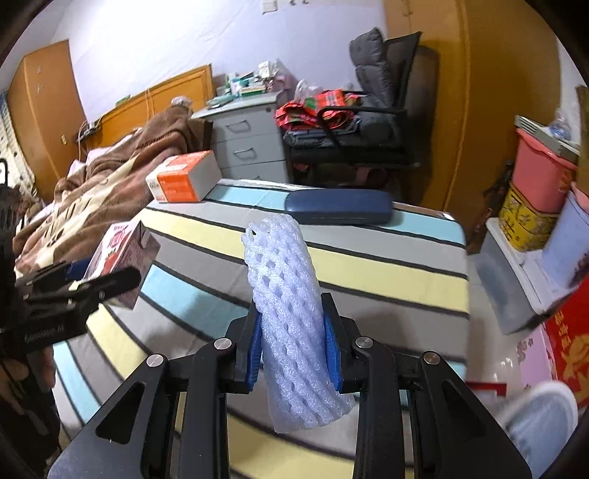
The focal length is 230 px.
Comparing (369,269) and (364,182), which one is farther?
(364,182)

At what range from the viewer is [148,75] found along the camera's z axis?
100.4 centimetres

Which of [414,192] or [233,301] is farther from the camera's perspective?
[414,192]

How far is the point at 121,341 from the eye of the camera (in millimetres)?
200

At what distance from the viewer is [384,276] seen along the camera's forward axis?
0.22 meters

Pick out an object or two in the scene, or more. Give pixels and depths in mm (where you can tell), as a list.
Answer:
- dark blue case (339, 207): 279 mm
- foam net (290, 331)

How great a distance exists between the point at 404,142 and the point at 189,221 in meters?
0.70

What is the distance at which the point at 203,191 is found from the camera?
0.39 meters

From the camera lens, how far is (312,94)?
0.89 m

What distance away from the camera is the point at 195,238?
31.4cm

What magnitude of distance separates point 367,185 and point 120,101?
71.82 inches

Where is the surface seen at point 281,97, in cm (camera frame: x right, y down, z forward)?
(-3.3, -64.8, 84.7)

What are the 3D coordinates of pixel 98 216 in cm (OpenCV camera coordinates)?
(-59.9, -8.9, 52.3)

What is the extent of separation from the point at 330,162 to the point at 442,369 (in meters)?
0.74

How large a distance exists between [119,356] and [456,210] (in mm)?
962

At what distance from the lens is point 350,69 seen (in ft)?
3.14

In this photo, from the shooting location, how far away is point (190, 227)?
0.34 m

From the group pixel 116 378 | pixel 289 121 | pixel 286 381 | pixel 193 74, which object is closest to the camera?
pixel 286 381
